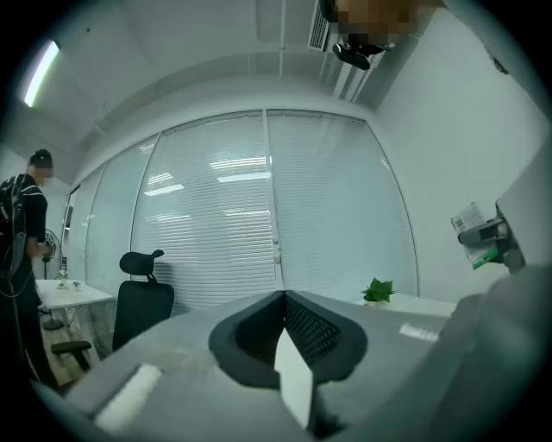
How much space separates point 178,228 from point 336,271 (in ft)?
3.26

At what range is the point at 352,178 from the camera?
838 mm

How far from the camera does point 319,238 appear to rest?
733mm

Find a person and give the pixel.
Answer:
[29, 225]

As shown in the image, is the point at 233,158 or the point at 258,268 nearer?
the point at 258,268

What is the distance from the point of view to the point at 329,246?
2.383 ft

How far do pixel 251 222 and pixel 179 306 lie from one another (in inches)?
27.25

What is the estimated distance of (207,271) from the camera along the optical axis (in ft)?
2.17

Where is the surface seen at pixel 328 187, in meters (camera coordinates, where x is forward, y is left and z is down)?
(0.807, -0.334, -0.225)

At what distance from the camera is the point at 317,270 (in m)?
0.69

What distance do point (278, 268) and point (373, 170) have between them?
41.32 inches

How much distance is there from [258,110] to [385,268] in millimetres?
1599

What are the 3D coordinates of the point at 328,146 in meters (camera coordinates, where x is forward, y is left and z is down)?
(0.891, -0.396, -0.590)

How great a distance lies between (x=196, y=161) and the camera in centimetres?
80.6

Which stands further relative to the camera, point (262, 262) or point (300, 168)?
point (300, 168)

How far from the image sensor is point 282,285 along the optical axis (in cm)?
65.2

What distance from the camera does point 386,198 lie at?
82.8 cm
